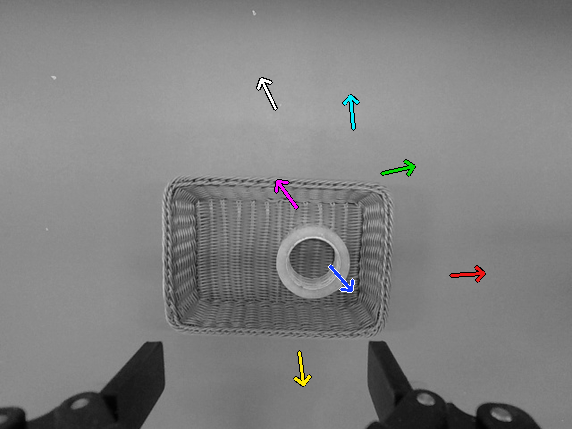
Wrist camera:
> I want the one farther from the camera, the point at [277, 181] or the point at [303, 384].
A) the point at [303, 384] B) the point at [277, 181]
A
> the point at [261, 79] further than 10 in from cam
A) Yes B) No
A
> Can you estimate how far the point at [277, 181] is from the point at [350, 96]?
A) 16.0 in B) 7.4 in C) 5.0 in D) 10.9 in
B
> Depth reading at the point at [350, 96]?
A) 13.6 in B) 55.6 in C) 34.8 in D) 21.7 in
D
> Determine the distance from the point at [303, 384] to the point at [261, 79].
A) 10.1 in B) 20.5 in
B
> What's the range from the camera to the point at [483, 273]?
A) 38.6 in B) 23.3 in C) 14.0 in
B
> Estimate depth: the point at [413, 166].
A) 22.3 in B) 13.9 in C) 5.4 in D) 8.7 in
A
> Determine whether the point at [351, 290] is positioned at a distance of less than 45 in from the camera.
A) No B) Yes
B
